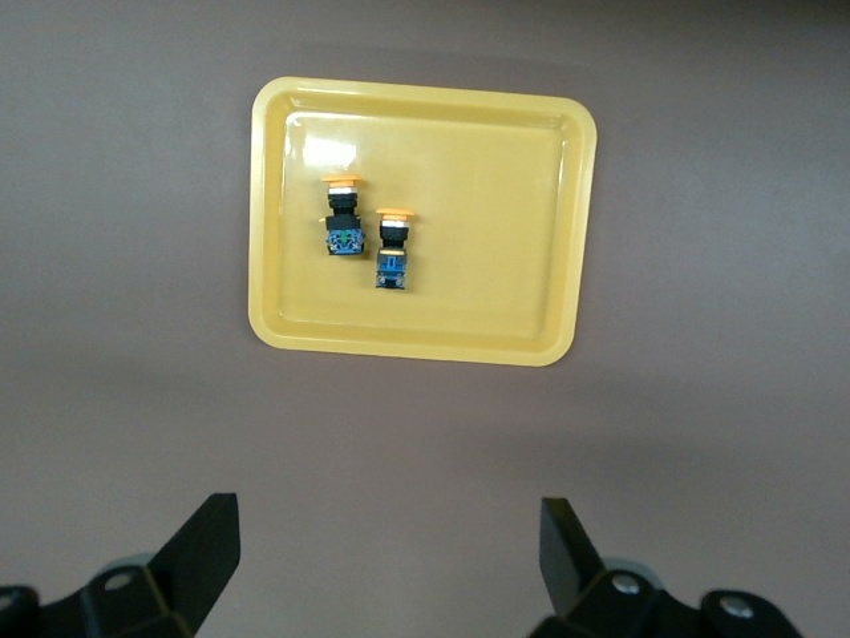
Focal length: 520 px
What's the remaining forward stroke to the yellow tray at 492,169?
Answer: Around 38.4cm to go.
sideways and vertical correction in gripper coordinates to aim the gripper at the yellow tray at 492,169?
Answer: Shift 8.0cm to the right and 17.2cm up.
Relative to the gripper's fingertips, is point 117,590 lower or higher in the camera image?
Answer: In the camera image, point 117,590 appears lower than the gripper's fingertips.
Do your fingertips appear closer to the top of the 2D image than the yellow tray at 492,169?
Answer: No.
